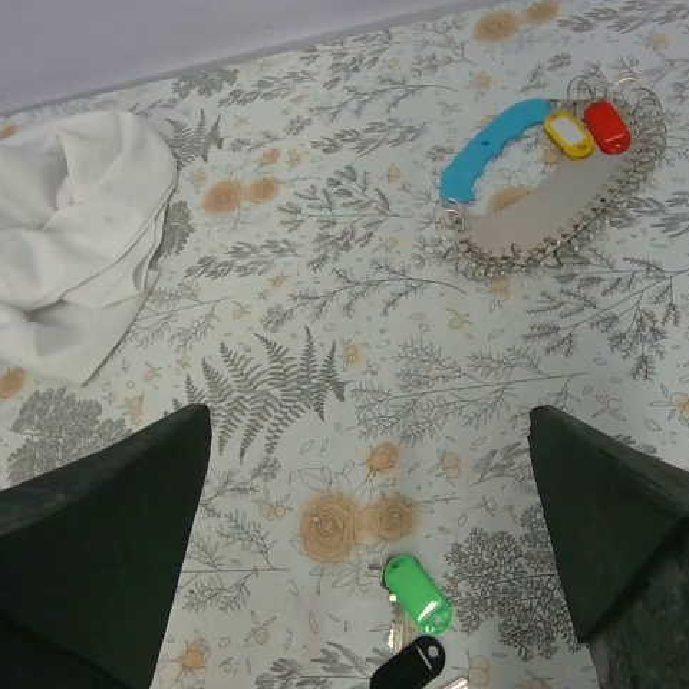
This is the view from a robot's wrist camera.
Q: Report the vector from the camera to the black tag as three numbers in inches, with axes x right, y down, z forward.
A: 0.9, 7.0, 12.4
